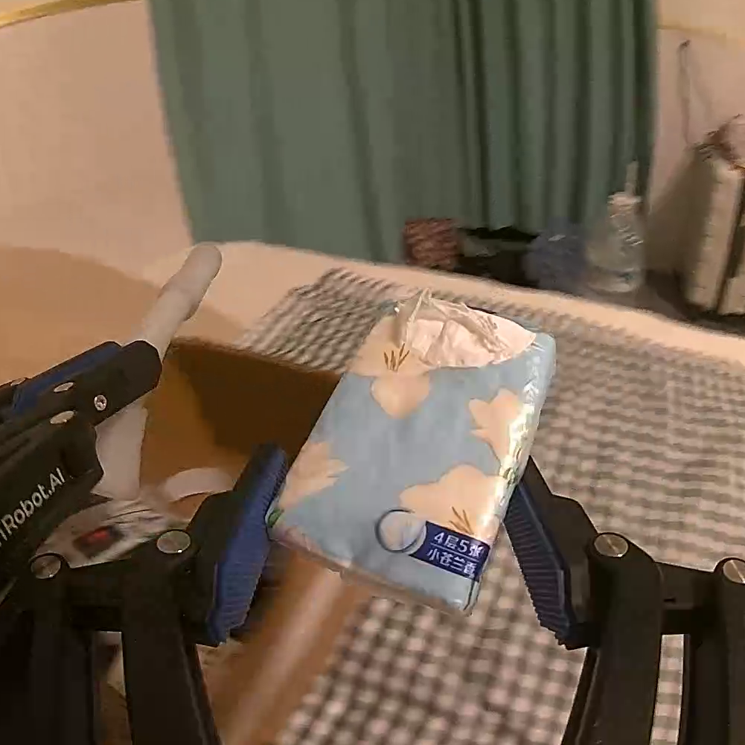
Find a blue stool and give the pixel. not in frame
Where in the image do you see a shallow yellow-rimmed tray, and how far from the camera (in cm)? no shallow yellow-rimmed tray visible
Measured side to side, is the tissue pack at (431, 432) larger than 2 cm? yes
